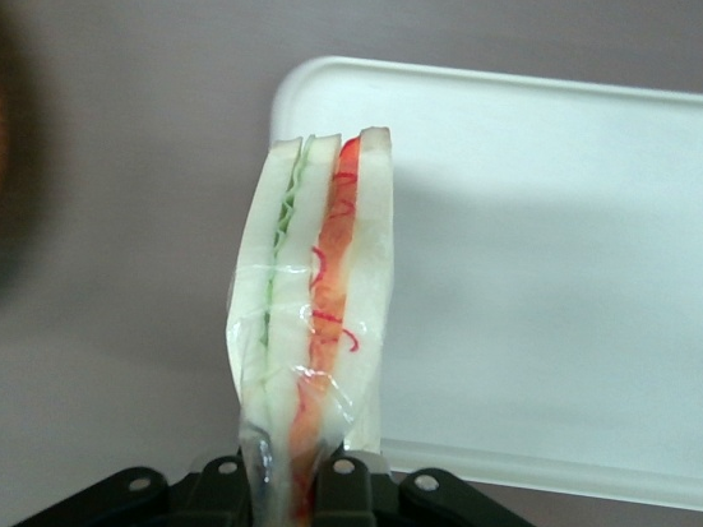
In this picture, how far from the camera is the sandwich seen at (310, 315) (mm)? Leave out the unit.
141
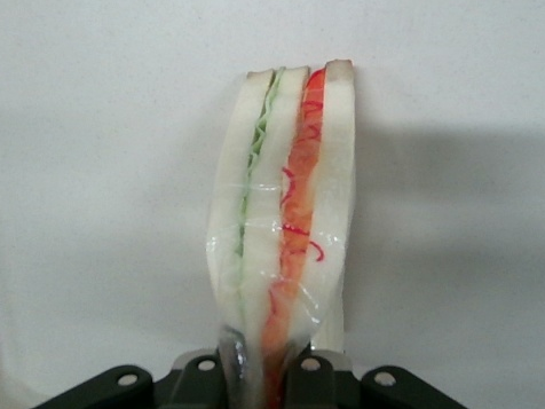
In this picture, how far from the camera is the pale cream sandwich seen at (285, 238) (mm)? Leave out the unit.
141
